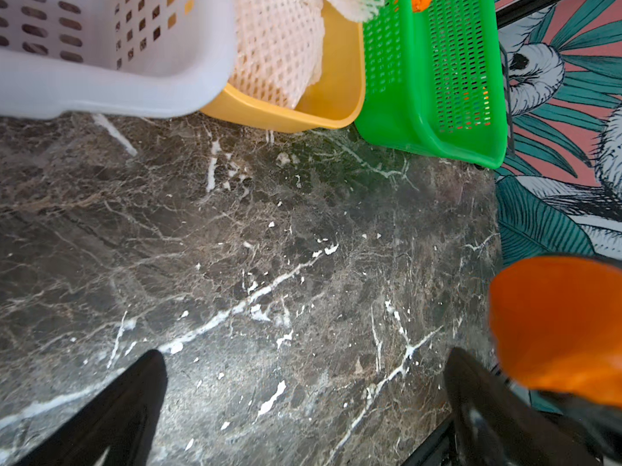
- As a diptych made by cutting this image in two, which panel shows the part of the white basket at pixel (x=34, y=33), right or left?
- left
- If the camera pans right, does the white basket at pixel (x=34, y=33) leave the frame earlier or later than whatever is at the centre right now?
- earlier
